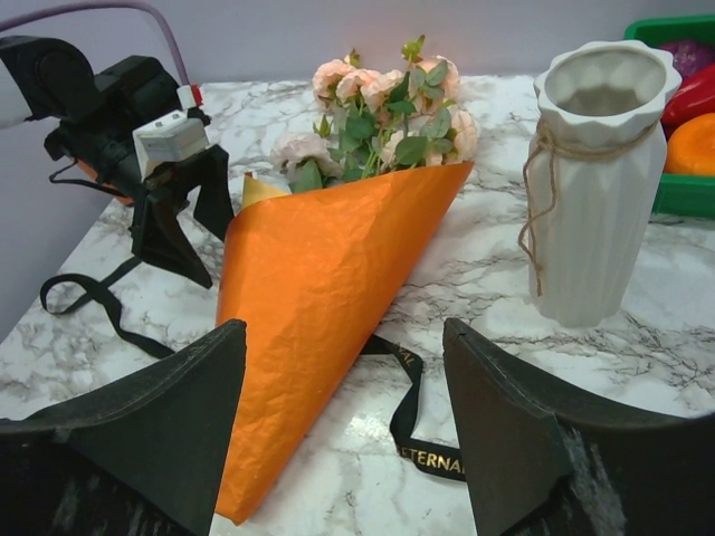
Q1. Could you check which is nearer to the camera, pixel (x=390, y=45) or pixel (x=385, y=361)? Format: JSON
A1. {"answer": "pixel (x=385, y=361)"}

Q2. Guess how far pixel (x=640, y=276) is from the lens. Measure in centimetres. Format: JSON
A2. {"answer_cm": 41.4}

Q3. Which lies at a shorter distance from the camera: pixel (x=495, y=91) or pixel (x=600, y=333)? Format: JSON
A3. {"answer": "pixel (x=600, y=333)"}

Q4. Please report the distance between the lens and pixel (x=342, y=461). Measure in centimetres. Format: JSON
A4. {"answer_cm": 41.2}

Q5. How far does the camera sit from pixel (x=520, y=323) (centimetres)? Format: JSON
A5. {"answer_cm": 42.8}

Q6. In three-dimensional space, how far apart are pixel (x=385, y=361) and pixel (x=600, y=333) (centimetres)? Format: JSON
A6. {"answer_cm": 20.4}

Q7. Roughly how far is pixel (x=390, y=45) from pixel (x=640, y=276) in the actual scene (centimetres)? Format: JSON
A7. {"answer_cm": 48.7}

